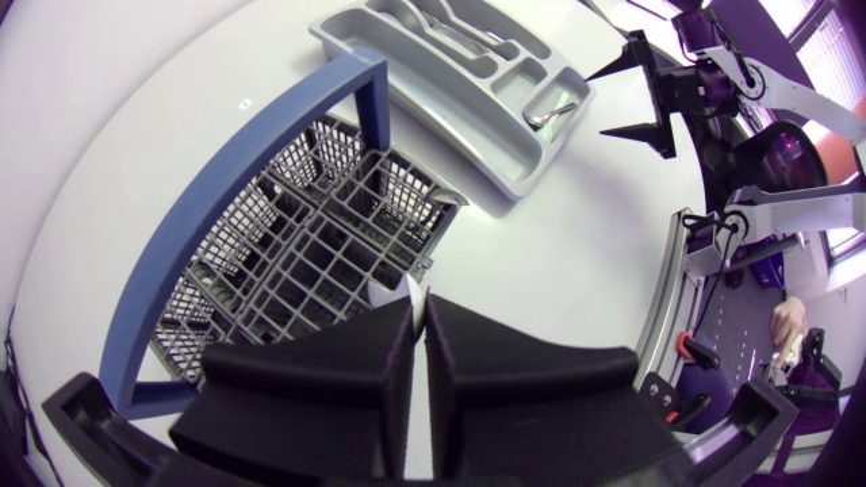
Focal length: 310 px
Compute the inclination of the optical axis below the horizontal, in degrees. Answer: Approx. 71°
